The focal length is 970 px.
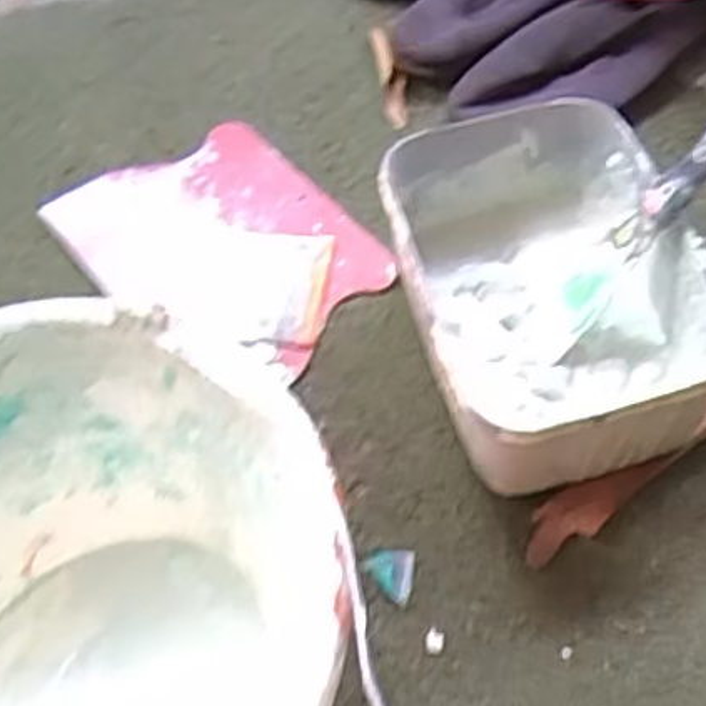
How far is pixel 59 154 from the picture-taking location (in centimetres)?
67.0

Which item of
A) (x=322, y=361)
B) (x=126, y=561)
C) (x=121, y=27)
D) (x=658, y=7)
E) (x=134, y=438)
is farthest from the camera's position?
(x=121, y=27)

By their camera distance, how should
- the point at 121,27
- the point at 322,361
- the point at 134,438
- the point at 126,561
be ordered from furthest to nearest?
1. the point at 121,27
2. the point at 322,361
3. the point at 126,561
4. the point at 134,438

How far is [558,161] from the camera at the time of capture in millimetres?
559

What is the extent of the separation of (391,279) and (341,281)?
3.0cm

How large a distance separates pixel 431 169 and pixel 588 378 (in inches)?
5.72

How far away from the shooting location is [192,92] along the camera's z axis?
685mm

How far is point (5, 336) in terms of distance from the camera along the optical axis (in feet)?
1.314

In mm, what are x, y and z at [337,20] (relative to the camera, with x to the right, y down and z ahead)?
(-11, -249, 716)

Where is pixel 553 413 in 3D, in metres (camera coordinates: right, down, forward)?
(0.105, 0.031, 0.504)

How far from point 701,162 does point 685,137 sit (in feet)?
0.577

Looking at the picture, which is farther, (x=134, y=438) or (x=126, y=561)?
(x=126, y=561)

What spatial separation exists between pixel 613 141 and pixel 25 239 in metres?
0.369

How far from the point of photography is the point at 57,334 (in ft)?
1.323

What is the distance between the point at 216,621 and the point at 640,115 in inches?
16.88

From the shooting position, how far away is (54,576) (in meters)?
0.505

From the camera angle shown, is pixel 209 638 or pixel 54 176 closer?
pixel 209 638

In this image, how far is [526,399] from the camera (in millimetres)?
512

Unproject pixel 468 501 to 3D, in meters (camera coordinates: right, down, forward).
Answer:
(0.060, 0.077, 0.503)

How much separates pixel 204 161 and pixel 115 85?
109 mm

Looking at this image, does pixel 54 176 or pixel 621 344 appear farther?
pixel 54 176

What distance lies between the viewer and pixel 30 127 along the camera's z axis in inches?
27.03

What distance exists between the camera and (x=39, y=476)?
0.458 meters
